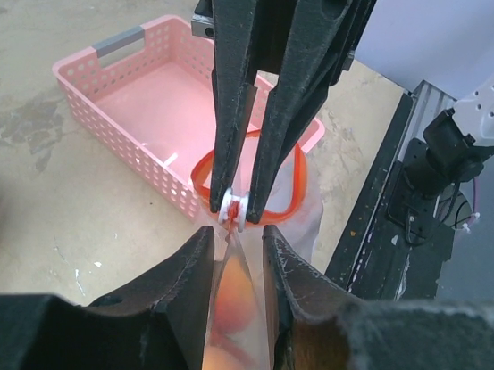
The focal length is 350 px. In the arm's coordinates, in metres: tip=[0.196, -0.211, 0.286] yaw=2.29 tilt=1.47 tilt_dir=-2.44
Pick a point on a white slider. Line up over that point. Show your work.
White slider: at (230, 198)
Where the gripper would land: (238, 232)
Gap right in the picture ~ -0.008 m
Gap up in the picture ~ -0.001 m
Picture right, in the arm's axes = (cos(yaw), sin(yaw)) = (cos(2.29), sin(2.29)) = (-0.659, 0.752)
Picture up, in the arm's axes = (-sin(yaw), cos(yaw)) = (-0.752, -0.659)
Move = gap right * picture right + gap up * picture up = -0.008 * (-0.659, 0.752) + (-0.001) * (-0.752, -0.659) = (0.006, -0.005) m
Goal = tip + move = (0.196, -0.211) + (0.006, -0.005) = (0.202, -0.216) m
Length of the move = sqrt(0.006**2 + (-0.005)**2) = 0.008 m
Lined up already (within 0.02 m)? 0.008 < 0.02, so yes
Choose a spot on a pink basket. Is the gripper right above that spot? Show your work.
Pink basket: at (146, 103)
Where the gripper would land: (238, 232)
Gap right in the picture ~ -0.096 m
Gap up in the picture ~ 0.323 m
Picture right, in the arm's axes = (cos(yaw), sin(yaw)) = (cos(2.29), sin(2.29)) = (-0.659, 0.752)
Picture up, in the arm's axes = (-sin(yaw), cos(yaw)) = (-0.752, -0.659)
Move = gap right * picture right + gap up * picture up = -0.096 * (-0.659, 0.752) + 0.323 * (-0.752, -0.659) = (-0.180, -0.285) m
Goal = tip + move = (0.196, -0.211) + (-0.180, -0.285) = (0.016, -0.496) m
Length of the move = sqrt((-0.180)**2 + (-0.285)**2) = 0.337 m
Lined up (within 0.02 m)? 0.337 >= 0.02, so no
